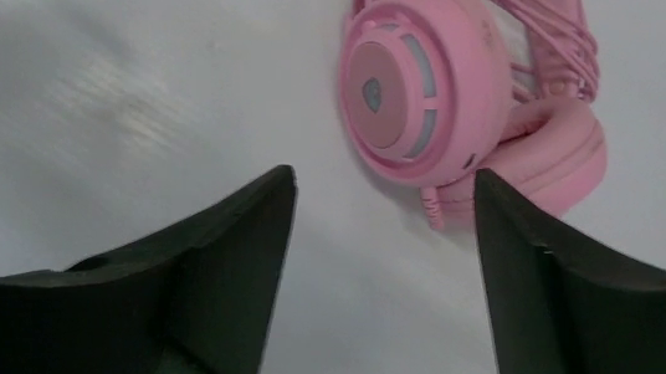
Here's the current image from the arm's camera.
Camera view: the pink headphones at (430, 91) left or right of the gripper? Right.
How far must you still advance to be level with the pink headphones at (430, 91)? Approximately 6.9cm.
